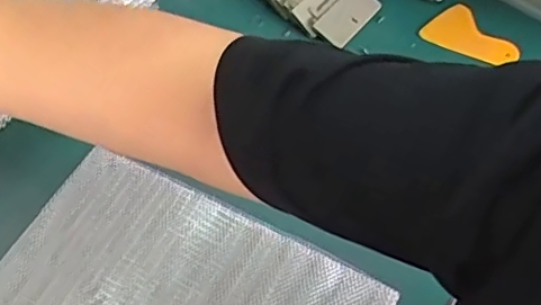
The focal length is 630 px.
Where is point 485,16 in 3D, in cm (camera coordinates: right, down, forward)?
(25.0, -15.9, 73.2)

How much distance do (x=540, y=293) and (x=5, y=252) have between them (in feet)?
1.585

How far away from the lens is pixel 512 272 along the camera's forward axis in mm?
261

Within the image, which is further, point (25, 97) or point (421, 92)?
point (25, 97)

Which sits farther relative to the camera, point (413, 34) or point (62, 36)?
point (413, 34)

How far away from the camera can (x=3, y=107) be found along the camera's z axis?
39.6 centimetres

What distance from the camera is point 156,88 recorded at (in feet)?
1.176

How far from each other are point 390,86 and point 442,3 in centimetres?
43.9

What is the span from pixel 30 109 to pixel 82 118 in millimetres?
35

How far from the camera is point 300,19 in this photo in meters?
0.707

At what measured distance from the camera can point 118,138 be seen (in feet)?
1.261

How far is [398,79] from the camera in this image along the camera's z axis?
1.057 ft

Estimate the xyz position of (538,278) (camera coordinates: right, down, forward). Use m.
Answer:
(0.106, 0.050, 0.251)

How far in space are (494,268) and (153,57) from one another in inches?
8.40

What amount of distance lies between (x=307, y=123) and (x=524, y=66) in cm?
10.9

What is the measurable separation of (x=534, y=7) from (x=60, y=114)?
0.533 meters

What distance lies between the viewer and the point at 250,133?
0.342 m

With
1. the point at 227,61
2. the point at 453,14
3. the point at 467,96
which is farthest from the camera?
the point at 453,14

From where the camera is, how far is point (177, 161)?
0.381m

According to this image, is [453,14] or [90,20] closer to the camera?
[90,20]

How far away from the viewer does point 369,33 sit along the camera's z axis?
0.712 meters

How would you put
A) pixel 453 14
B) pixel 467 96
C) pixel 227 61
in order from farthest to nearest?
pixel 453 14
pixel 227 61
pixel 467 96

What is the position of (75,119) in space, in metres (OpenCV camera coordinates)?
(-0.117, -0.020, 0.383)
